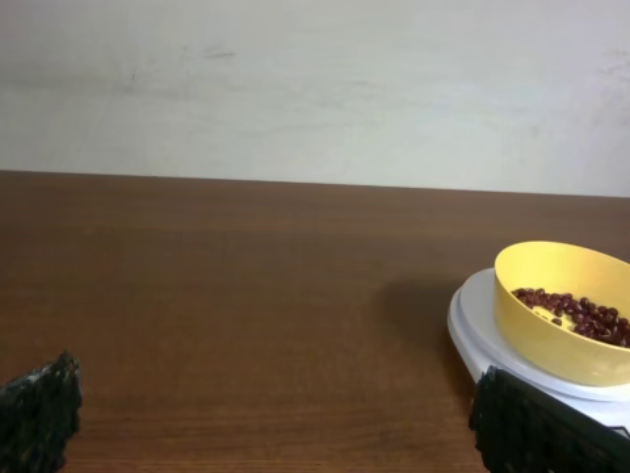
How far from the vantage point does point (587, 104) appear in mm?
623

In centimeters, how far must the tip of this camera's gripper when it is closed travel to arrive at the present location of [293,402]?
21.7

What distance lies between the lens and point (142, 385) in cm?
29.1

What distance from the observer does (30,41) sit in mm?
495

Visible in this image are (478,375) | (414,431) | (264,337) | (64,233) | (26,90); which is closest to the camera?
(414,431)

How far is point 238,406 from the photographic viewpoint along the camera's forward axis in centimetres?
28.6

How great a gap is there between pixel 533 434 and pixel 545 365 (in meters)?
0.242

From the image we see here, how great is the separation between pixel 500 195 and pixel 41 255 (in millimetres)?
621

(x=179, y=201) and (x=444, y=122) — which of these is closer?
(x=179, y=201)

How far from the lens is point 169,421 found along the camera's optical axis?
271 millimetres

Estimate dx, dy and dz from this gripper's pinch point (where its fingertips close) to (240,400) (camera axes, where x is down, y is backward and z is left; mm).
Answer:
(79, -197, 44)

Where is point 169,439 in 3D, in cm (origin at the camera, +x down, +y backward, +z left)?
(12.7, -25.9, 9.1)

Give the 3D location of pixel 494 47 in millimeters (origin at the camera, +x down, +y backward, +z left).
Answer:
(-245, -569, -232)

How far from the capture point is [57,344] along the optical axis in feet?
1.026

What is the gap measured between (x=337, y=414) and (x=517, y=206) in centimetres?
47.0

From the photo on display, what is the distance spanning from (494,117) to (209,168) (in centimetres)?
41.0

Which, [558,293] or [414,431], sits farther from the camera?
[558,293]

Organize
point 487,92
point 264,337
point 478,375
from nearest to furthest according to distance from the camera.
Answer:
point 478,375
point 264,337
point 487,92

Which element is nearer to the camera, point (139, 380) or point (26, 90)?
point (139, 380)

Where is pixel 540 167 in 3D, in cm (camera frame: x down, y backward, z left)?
(-10.4, -66.6, -33.8)

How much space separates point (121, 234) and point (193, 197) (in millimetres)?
121

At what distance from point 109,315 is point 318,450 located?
204 millimetres

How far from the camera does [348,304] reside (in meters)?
0.397

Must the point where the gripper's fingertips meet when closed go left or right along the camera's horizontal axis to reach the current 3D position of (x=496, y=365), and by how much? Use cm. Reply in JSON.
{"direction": "right", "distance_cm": 13.8}

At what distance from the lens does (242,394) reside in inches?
11.63

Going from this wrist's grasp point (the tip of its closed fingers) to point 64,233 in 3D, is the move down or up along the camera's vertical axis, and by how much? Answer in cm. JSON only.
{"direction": "up", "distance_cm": 3.8}

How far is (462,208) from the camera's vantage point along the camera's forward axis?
2.005 ft
